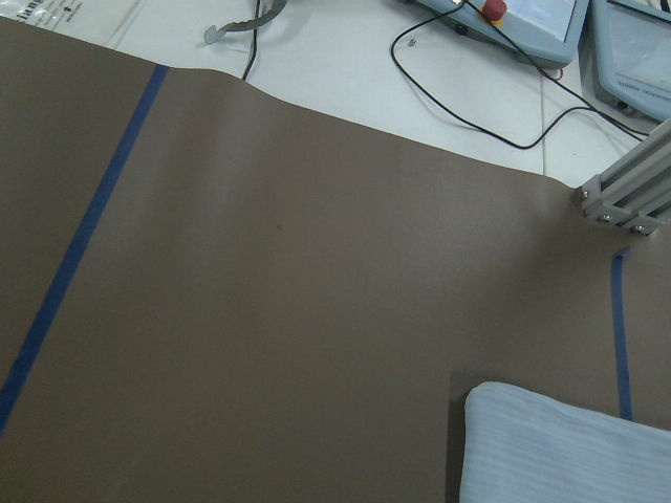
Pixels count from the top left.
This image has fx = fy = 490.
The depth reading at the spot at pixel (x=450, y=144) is 56.4 centimeters.
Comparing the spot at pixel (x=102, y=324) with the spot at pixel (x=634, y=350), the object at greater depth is the spot at pixel (x=634, y=350).
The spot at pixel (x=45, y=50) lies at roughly 36.6 centimeters from the camera.
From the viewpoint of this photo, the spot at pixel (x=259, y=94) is 39.5 centimeters away.
